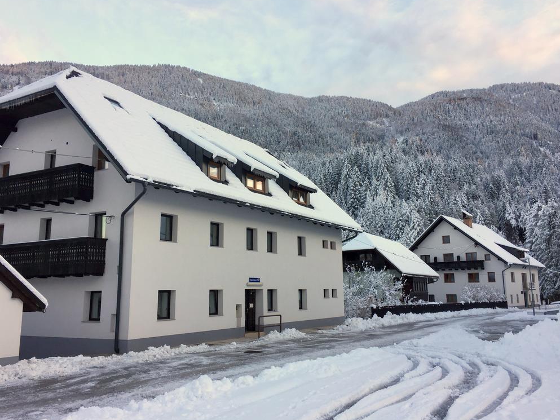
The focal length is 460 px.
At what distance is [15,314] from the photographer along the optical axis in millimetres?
13144

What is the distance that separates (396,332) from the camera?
24587mm

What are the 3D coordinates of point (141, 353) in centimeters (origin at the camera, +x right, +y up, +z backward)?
(-477, -494, -1585)

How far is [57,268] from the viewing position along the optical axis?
57.3ft

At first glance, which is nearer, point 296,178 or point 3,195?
point 3,195

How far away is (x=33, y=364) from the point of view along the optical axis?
43.7 feet

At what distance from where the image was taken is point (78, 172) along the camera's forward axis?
59.4ft

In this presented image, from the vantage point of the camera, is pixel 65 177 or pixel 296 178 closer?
pixel 65 177

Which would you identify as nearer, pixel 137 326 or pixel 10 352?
pixel 10 352

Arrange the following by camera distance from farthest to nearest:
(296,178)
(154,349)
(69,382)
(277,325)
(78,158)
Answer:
(296,178), (277,325), (78,158), (154,349), (69,382)

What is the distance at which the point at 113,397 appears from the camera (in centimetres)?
965

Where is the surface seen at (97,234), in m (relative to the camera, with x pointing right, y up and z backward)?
(-7.43, -1.01, -18.72)

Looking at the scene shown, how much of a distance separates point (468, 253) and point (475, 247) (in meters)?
1.18

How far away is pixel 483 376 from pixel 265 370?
5414 millimetres

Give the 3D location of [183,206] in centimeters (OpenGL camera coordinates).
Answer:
(-414, 14, -1959)

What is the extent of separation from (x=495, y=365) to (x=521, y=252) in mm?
61942

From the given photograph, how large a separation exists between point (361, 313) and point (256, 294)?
14.1 m

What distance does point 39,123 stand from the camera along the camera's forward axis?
21.0 m

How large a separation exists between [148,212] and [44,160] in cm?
630

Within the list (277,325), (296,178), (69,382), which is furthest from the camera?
(296,178)

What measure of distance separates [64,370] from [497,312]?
47655mm

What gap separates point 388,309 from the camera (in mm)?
36155

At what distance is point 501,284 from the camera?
197 ft
